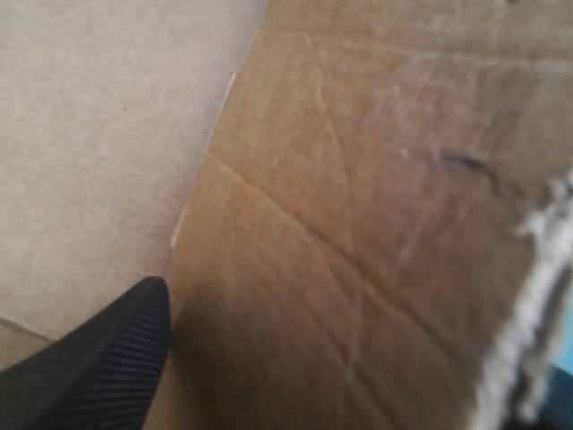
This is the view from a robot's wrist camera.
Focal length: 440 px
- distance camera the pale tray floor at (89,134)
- Around 16.7 centimeters.
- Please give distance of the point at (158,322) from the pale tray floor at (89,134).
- Around 8.9 centimeters.
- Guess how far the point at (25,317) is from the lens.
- Around 17.7 centimeters.
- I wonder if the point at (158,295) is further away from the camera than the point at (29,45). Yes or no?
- No.
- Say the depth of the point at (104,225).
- Around 17.3 centimeters.
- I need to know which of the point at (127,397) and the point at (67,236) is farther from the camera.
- The point at (67,236).
